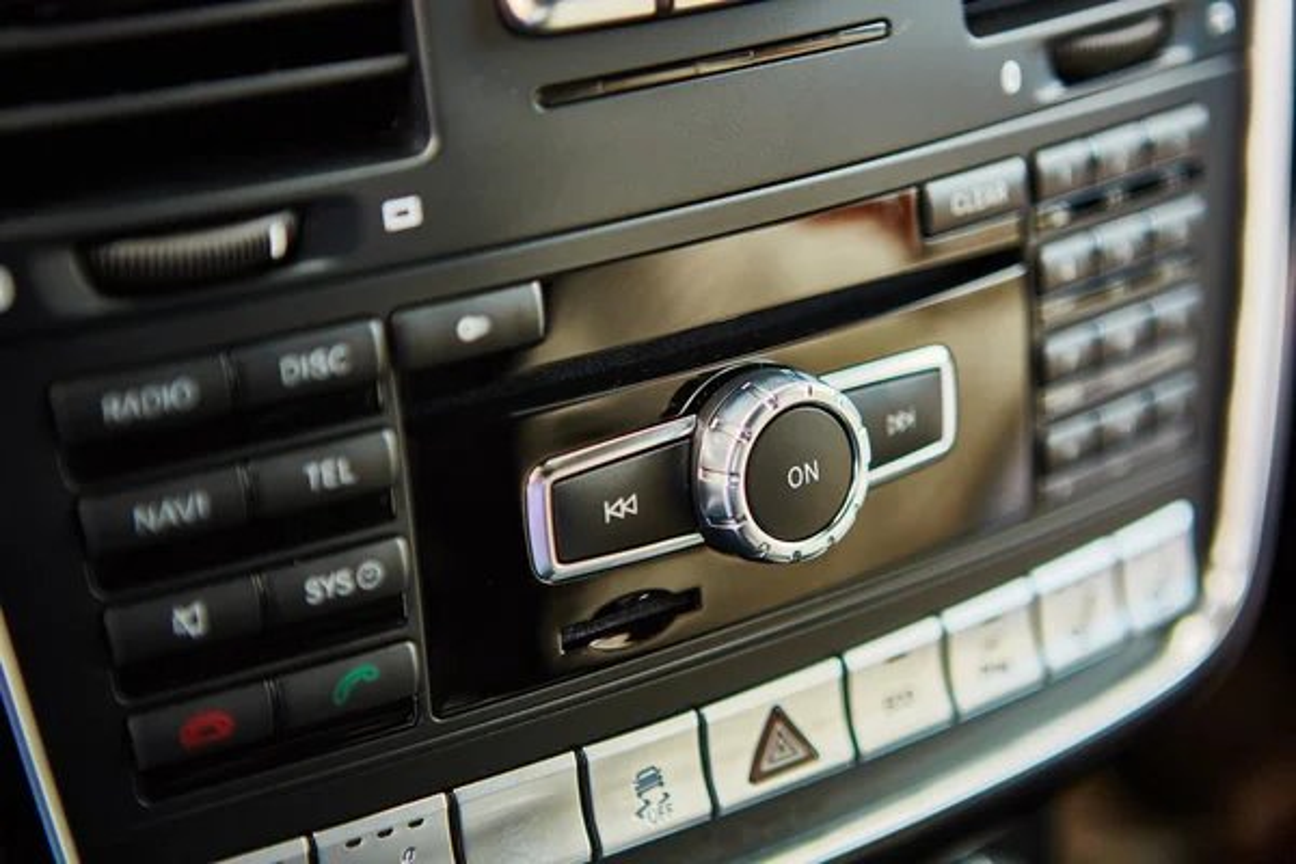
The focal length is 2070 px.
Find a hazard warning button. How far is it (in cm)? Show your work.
Position in the image: (778, 735)
Edge pixels: (711, 778), (841, 694)
Apparent span = √((841 − 711)² + (778 − 694)²) = 155 px
Actual span ≈ 3.0 cm
Distance = focal length × actual span / apparent span = 2070 × 3.0 / 155 = 40.1 cm
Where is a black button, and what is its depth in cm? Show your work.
Position in the image: (141, 400)
Edge pixels: (55, 417), (227, 385)
Apparent span = √((227 − 55)² + (417 − 385)²) = 175 px
Actual span ≈ 2.8 cm
Distance = focal length × actual span / apparent span = 2070 × 2.8 / 175 = 33.1 cm
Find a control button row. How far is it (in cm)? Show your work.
Position in the image: (219, 383)
Edge pixels: (55, 422), (383, 348)
Apparent span = √((383 − 55)² + (422 − 348)²) = 336 px
Actual span ≈ 5.4 cm
Distance = focal length × actual span / apparent span = 2070 × 5.4 / 336 = 33.3 cm
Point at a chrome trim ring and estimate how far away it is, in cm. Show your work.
Position in the image: (735, 454)
Edge pixels: (748, 558), (783, 368)
Apparent span = √((783 − 748)² + (558 − 368)²) = 193 px
Actual span ≈ 3.4 cm
Distance = focal length × actual span / apparent span = 2070 × 3.4 / 193 = 36.5 cm
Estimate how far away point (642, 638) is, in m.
0.385
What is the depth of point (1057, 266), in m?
0.416
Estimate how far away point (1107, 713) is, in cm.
45.4
